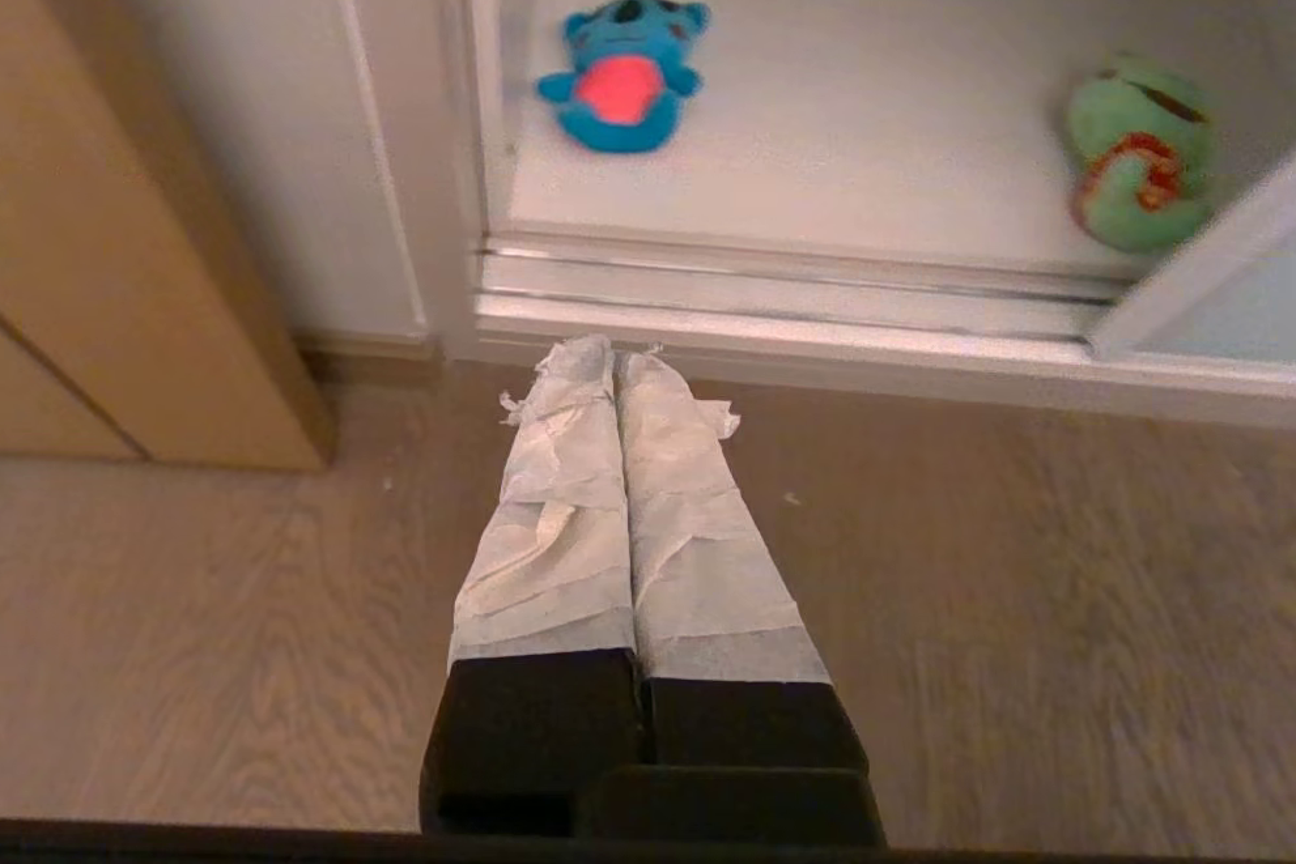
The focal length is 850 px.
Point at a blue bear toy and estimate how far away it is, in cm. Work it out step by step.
Position in the image: (620, 94)
Endpoints: (571, 62), (698, 86)
Size in the image = √((698 − 571)² + (86 − 62)²) = 129 px
Physical size ≈ 12.0 cm
Distance = focal length × physical size / size in the image = 850 × 12.0 / 129 = 79.1 cm
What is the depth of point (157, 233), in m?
0.43
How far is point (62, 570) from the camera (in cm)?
70.6
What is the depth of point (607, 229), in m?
0.76
